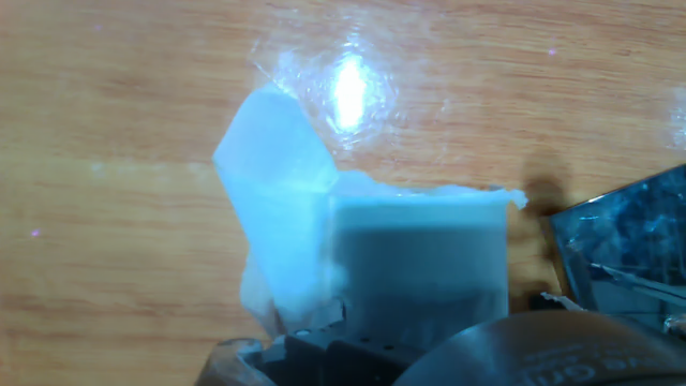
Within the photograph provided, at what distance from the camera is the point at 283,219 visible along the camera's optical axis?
10.35 inches

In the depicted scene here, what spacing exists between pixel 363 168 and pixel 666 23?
19.1cm

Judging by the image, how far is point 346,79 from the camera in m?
0.277

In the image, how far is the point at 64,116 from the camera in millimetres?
278

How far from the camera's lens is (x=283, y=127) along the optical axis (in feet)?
0.908

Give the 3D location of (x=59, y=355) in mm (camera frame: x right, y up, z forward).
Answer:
(-172, -94, 288)

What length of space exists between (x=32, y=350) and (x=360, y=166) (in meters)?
0.223

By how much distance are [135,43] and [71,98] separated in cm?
4.8

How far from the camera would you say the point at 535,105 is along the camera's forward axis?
280 millimetres

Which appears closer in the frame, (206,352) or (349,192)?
(349,192)

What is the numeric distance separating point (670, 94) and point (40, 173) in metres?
0.365

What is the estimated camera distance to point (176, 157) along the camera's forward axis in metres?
0.280

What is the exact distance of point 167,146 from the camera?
28.0cm

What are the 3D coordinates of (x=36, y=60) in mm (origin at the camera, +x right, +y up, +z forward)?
(-177, 77, 275)

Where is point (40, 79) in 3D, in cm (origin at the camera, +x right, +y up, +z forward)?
(-17.6, 6.6, 27.6)

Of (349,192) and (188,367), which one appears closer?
(349,192)

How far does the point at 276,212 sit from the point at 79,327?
0.139 m

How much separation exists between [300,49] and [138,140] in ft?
0.349

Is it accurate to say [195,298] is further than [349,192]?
Yes

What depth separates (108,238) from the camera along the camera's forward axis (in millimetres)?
283

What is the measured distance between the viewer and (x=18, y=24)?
0.273 metres
